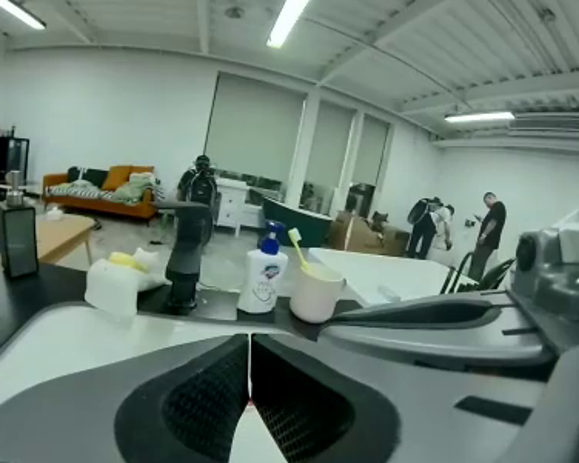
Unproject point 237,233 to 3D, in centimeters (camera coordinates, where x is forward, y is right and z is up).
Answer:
(342.6, -77.1, -2.6)

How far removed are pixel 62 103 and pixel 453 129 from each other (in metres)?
7.301

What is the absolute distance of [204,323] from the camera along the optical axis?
0.357 meters

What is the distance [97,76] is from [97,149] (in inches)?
48.33

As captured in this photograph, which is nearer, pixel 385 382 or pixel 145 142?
pixel 385 382

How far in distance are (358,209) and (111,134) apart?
15.171 feet

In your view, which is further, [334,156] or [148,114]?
[334,156]

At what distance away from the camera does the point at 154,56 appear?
269.5cm

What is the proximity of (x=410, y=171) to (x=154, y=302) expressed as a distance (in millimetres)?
5276

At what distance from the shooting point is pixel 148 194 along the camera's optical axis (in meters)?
2.739

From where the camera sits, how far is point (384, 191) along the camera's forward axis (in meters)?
4.540

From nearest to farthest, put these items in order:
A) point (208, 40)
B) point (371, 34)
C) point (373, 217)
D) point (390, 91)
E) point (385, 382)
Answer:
point (385, 382)
point (371, 34)
point (208, 40)
point (390, 91)
point (373, 217)

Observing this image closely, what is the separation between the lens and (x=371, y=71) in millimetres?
3093

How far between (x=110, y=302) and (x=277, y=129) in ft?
13.087

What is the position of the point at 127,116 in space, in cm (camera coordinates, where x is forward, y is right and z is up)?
(279.1, -245.6, 180.7)

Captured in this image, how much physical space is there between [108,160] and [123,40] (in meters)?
1.954

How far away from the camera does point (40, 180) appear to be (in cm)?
243.4

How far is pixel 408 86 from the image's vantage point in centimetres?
328.7

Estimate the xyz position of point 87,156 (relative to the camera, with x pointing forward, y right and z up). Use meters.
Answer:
(2.689, -3.134, 1.190)

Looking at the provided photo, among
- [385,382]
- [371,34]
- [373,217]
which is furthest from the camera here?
[373,217]

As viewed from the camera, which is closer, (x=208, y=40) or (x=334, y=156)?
(x=208, y=40)

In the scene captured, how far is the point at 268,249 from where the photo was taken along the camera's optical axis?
0.396 metres

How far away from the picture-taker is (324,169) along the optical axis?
167.72 inches
